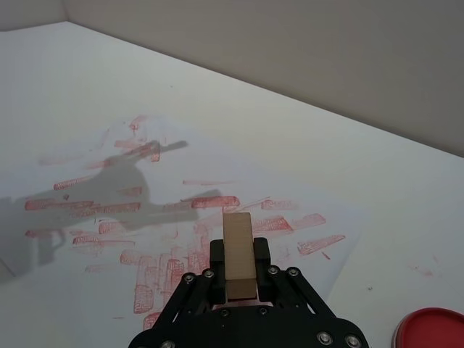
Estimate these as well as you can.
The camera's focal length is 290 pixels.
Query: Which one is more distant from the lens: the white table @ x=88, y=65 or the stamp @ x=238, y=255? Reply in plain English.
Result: In terms of distance to the camera, between the white table @ x=88, y=65 and the stamp @ x=238, y=255 the larger belongs to the white table.
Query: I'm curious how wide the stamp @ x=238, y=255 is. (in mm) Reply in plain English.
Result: Edge to edge, the stamp @ x=238, y=255 spans 17 mm.
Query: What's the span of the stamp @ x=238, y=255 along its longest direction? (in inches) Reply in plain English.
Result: The longest visible dimension of the stamp @ x=238, y=255 is 1.9 in.
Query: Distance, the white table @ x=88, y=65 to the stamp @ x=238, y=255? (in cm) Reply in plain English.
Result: The vector from the white table @ x=88, y=65 to the stamp @ x=238, y=255 has a length of 46.0 cm.
